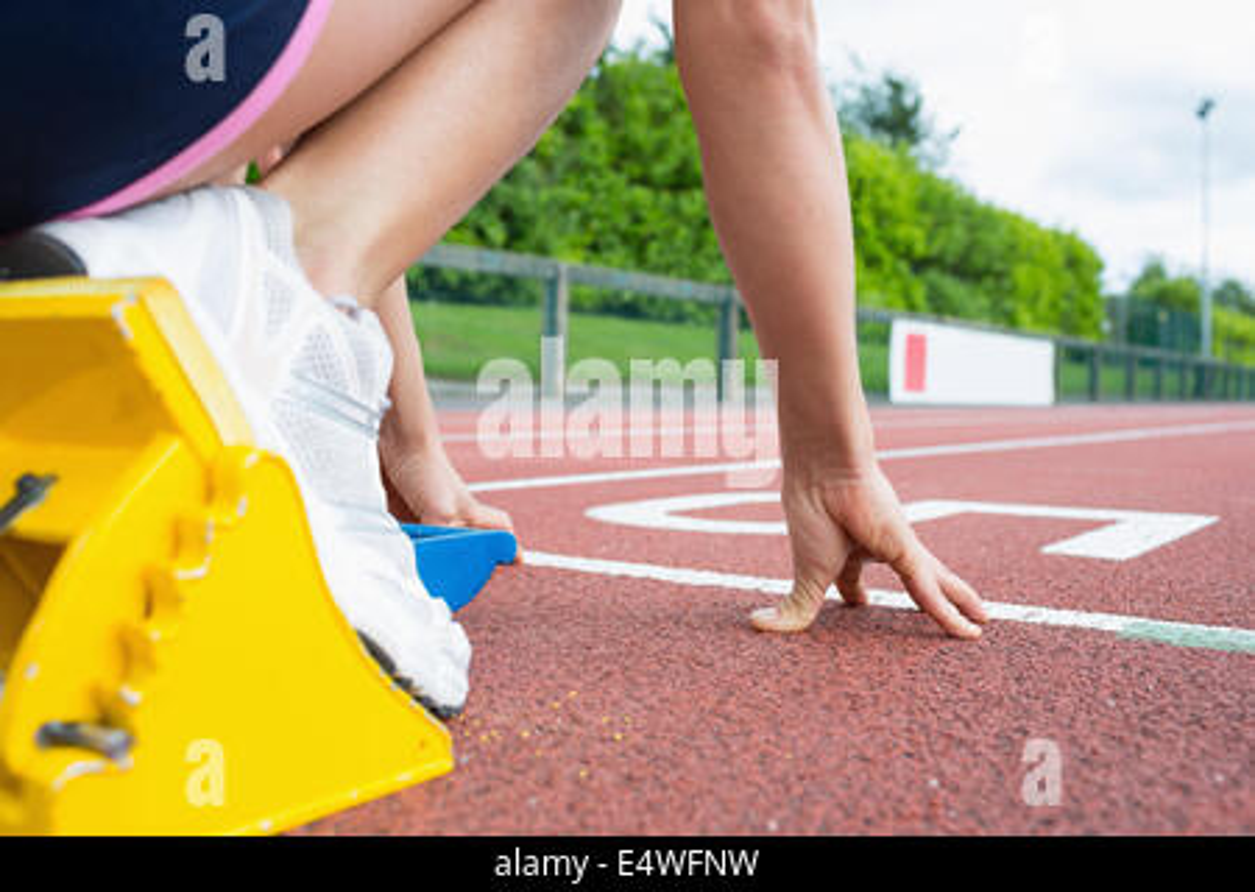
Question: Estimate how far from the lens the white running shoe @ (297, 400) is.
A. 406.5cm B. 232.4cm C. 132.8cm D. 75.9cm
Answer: D.

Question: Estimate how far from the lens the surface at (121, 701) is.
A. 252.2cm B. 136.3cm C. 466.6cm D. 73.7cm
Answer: D.

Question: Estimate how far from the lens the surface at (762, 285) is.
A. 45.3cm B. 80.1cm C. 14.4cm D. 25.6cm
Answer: B.

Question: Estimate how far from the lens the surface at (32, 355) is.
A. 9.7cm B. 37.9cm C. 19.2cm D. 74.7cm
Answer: D.

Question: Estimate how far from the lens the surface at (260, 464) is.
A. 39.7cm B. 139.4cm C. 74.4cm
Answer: C.

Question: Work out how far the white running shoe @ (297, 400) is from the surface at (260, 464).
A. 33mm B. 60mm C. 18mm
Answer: A.

